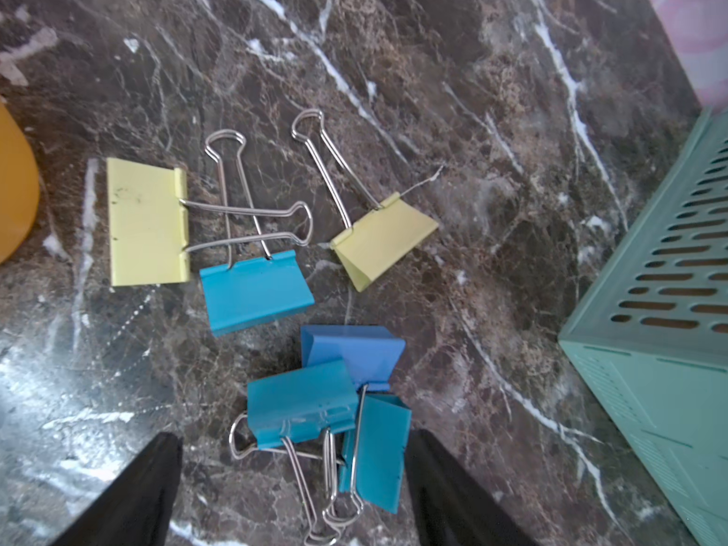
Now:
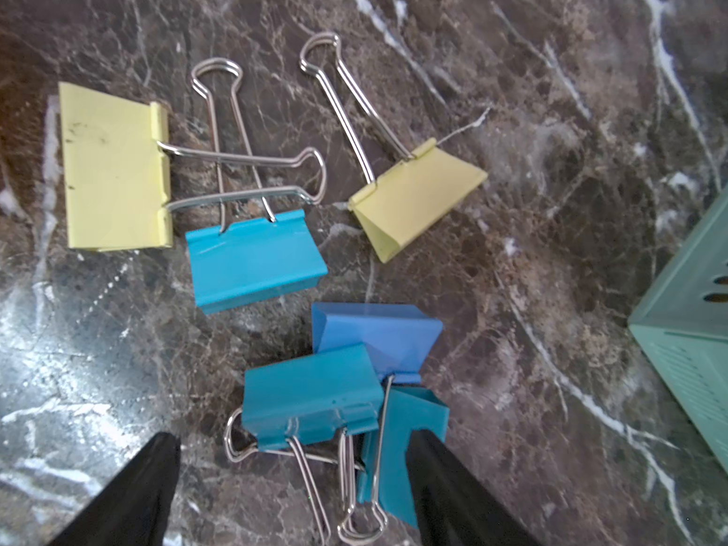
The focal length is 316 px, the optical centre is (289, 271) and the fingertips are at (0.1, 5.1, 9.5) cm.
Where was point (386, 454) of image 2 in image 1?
[362, 451]
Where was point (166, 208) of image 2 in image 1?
[186, 252]
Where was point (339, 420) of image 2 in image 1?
[323, 421]
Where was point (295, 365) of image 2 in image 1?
[287, 377]
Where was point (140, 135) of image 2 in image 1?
[166, 194]
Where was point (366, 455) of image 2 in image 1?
[345, 451]
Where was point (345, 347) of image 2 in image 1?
[328, 362]
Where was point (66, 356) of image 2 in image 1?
[97, 372]
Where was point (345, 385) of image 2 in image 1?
[327, 393]
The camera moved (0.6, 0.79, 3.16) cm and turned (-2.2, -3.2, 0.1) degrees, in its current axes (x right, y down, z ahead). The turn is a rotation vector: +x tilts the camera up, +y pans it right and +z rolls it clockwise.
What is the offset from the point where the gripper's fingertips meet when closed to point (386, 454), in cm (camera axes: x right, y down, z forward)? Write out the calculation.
In image 1: (362, 451)
Lens distortion: small, but non-square pixels can throw off triangulation
Depth by eye ≈ 14.1 cm
Right of the camera ≈ 4.4 cm
Down from the camera ≈ 7.7 cm
Offset = (right, down, depth) - fingertips = (4.4, 7.7, 14.1) - (0.1, 5.1, 9.5) = (4.3, 2.6, 4.6) cm
Between the fingers? no
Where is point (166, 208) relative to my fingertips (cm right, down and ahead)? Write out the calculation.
In image 1: (186, 252)
Lens distortion: small
With the camera's turn undone = (186, 252) rotated by (2.2, 3.2, -0.1) degrees = (205, 240)
Disparity in x = 205 - 166 = 39 px
Pixels from centre = 205 - 289 = -84 px
Depth = (focal length * move right - pixels from centre * move ahead) / disparity = (316 * 0.6 - (-84) * 3.16) / 39 = (189.6 - (-265.44)) / 39 = 455.04 / 39 = 11.7 cm
Right of the camera ≈ -4.5 cm
Down from the camera ≈ -2.1 cm
Offset = (right, down, depth) - fingertips = (-4.5, -2.1, 11.7) - (0.1, 5.1, 9.5) = (-4.6, -7.2, 2.2) cm
Between the fingers? no
